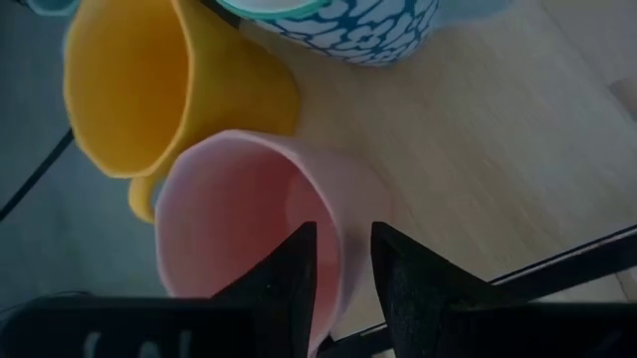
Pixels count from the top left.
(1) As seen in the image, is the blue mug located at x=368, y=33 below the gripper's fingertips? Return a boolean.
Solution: False
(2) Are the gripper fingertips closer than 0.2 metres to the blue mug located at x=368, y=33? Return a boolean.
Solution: True
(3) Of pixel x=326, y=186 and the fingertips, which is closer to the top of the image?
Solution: Pixel x=326, y=186
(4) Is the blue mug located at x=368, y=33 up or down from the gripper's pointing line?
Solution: Up
